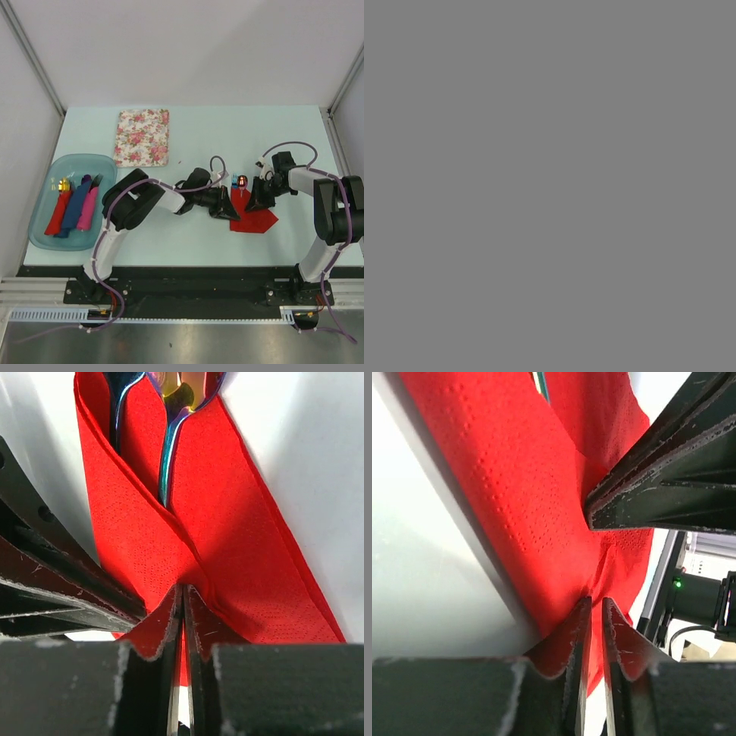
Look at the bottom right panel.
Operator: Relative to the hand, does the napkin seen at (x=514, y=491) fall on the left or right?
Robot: left
